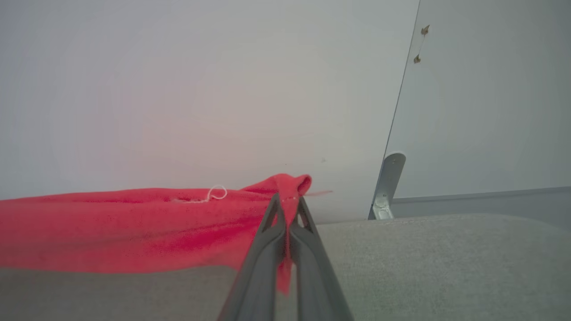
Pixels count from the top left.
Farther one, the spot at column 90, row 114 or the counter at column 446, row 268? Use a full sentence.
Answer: Of the spot at column 90, row 114 and the counter at column 446, row 268, the more remote from the camera is the spot at column 90, row 114.
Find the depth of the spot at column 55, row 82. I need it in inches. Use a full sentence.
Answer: Along the camera's viewing axis, the spot at column 55, row 82 is 10.4 in out.
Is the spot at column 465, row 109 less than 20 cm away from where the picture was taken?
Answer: No.
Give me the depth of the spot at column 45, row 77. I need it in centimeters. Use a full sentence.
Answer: Seen from the camera, the spot at column 45, row 77 lies at a depth of 26.3 cm.
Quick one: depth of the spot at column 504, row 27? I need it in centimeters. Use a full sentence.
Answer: From the viewpoint of this photo, the spot at column 504, row 27 is 28.2 cm away.
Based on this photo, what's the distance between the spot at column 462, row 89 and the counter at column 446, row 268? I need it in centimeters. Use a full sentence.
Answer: Taking depth into account, the spot at column 462, row 89 and the counter at column 446, row 268 are 27.8 cm apart.
